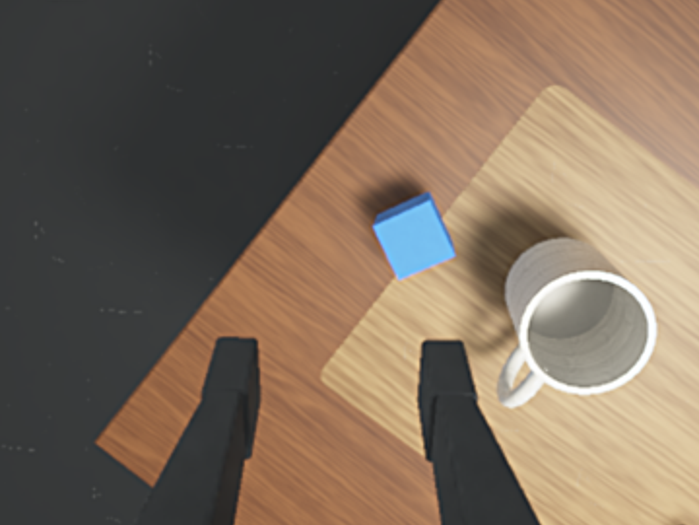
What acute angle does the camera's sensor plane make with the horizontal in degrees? 16 degrees
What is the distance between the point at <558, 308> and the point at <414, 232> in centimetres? 11.8 centimetres
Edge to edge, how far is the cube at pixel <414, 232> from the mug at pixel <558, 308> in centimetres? 4.3 centimetres
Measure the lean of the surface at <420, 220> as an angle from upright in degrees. 89 degrees
